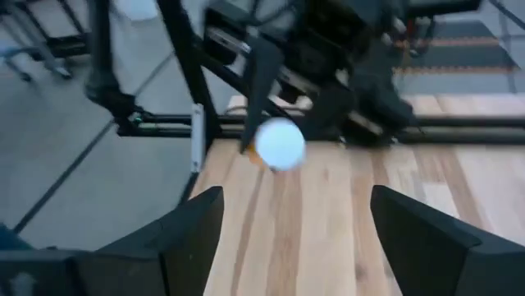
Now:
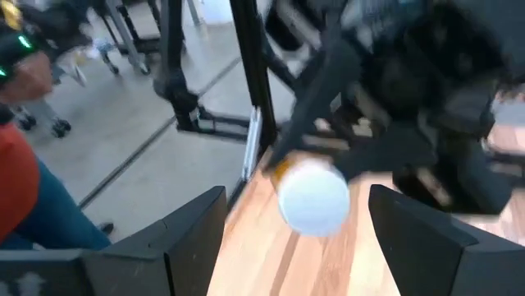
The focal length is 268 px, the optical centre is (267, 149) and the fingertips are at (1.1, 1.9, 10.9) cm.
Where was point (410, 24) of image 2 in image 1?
[303, 15]
